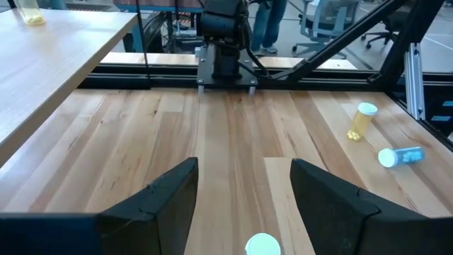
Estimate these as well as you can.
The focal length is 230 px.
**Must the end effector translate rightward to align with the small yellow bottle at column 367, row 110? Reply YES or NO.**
YES

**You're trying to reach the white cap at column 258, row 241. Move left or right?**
right

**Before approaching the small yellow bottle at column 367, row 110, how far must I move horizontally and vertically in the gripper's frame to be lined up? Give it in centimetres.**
19.9 cm to the right, 3.5 cm down

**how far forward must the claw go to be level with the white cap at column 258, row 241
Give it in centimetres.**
4.5 cm

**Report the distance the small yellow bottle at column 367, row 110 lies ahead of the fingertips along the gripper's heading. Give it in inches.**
9.4 in

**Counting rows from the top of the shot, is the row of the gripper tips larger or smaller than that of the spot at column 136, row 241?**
smaller

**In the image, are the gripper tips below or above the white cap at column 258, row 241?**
above

